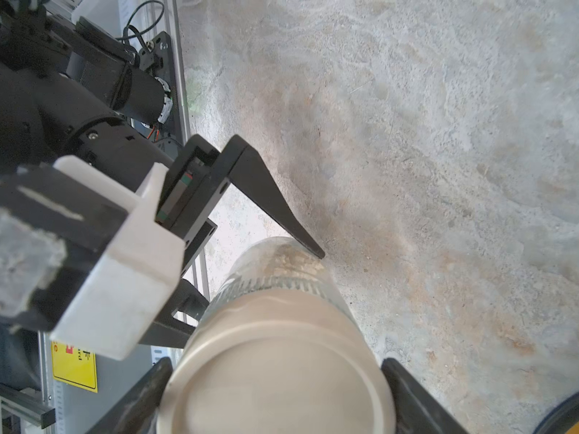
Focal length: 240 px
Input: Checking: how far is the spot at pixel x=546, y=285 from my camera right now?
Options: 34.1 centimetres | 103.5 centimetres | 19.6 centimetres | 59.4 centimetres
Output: 19.6 centimetres
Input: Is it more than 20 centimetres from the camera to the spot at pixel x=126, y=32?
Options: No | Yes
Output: Yes
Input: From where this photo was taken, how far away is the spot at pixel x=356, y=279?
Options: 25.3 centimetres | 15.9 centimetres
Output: 25.3 centimetres
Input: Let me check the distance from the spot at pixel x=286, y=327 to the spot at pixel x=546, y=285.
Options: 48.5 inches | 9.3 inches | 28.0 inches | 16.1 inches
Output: 9.3 inches
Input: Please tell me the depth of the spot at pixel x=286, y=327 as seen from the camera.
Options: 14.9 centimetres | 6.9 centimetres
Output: 6.9 centimetres
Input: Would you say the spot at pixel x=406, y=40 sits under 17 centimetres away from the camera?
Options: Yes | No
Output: No
